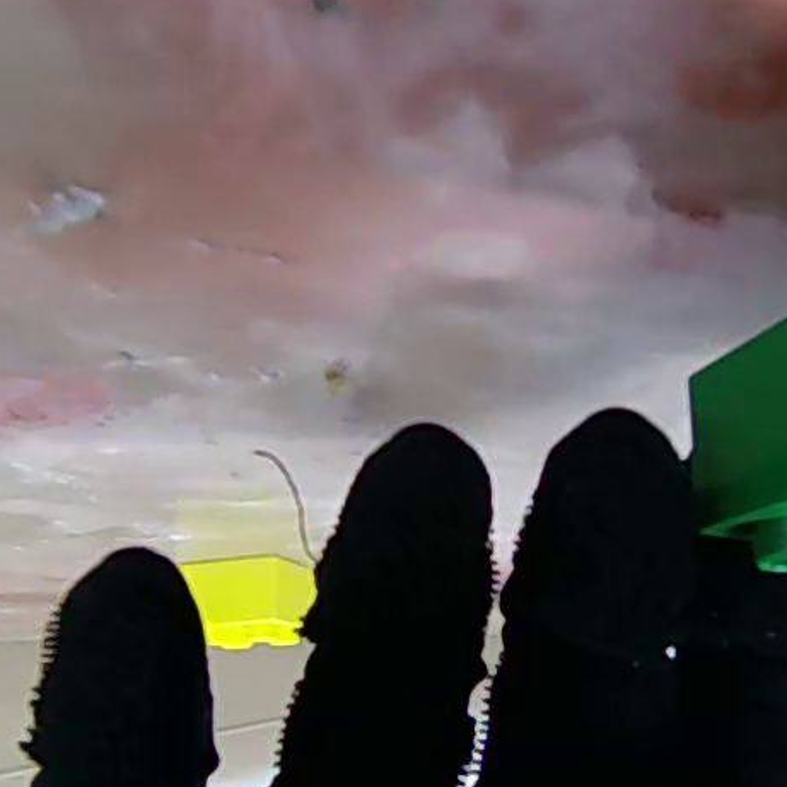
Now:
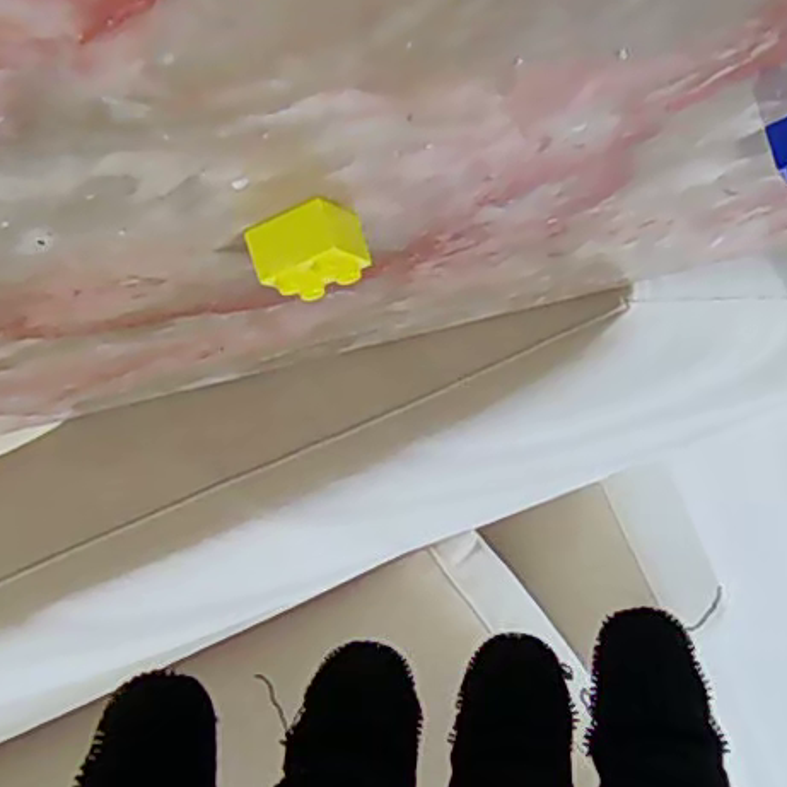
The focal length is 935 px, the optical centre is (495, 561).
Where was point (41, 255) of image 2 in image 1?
out of view
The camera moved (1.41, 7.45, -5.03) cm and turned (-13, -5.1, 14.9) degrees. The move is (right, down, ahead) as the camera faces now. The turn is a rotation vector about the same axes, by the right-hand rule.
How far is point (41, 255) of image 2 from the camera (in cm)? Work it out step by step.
In image 1: out of view, so can't triangulate
Estimated depth ~ 29.0 cm
